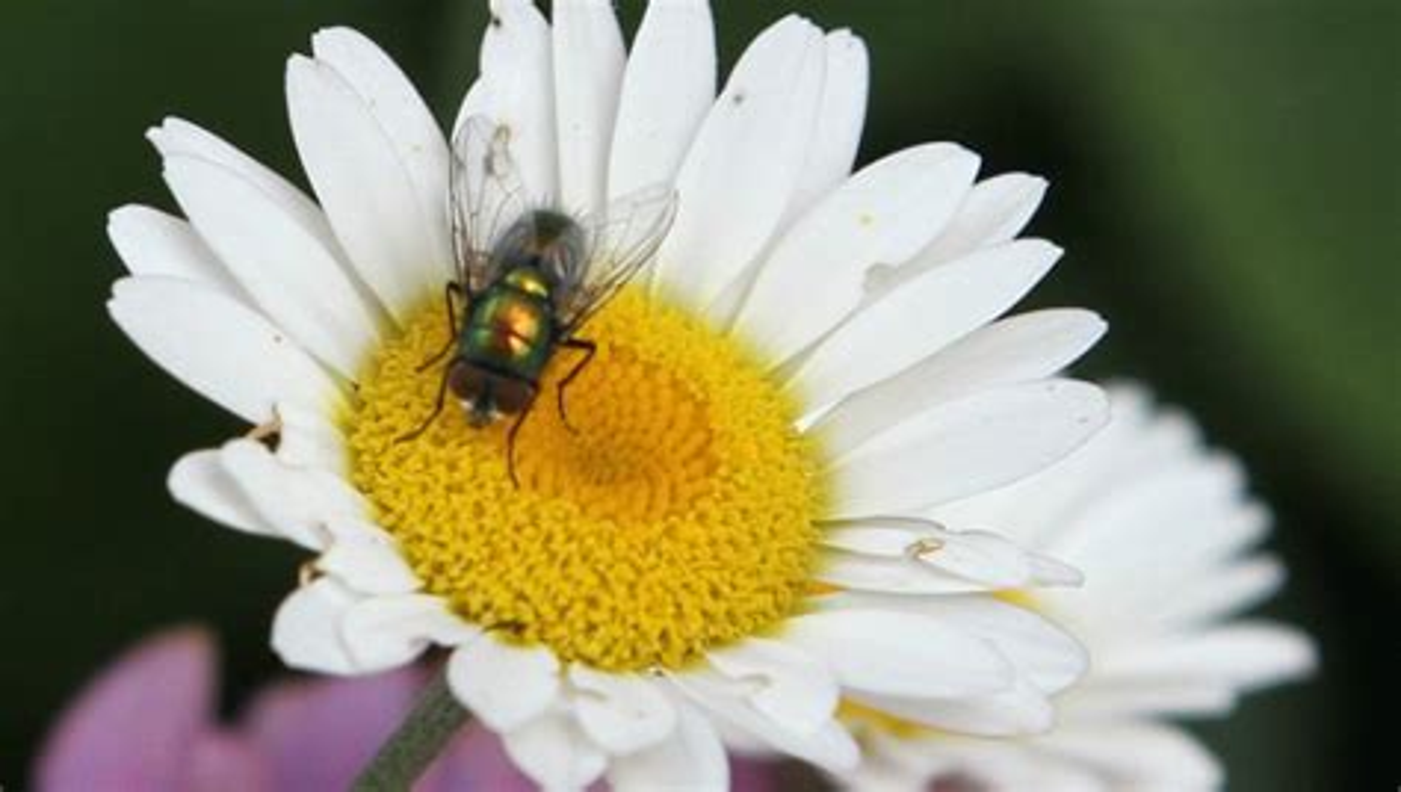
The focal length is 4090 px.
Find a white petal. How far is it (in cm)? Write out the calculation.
Pixel: (743, 164)
Endpoints: (687, 299), (805, 22)
Apparent size = √((805 − 687)² + (299 − 22)²) = 301 px
Real size ≈ 1.2 cm
Distance from the camera = focal length × real size ÷ apparent size = 4090 × 1.2 ÷ 301 = 16.3 cm
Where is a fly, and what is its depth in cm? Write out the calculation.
Pixel: (527, 279)
Endpoints: (506, 128), (512, 480)
Apparent size = √((512 − 506)² + (480 − 128)²) = 352 px
Real size ≈ 1.4 cm
Distance from the camera = focal length × real size ÷ apparent size = 4090 × 1.4 ÷ 352 = 16.3 cm
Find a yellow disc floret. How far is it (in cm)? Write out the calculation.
Pixel: (601, 495)
Endpoints: (353, 459), (814, 530)
Apparent size = √((814 − 353)² + (530 − 459)²) = 466 px
Real size ≈ 1.8 cm
Distance from the camera = focal length × real size ÷ apparent size = 4090 × 1.8 ÷ 466 = 15.8 cm
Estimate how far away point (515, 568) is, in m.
0.153
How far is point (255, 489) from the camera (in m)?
0.140
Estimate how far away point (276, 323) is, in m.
0.151
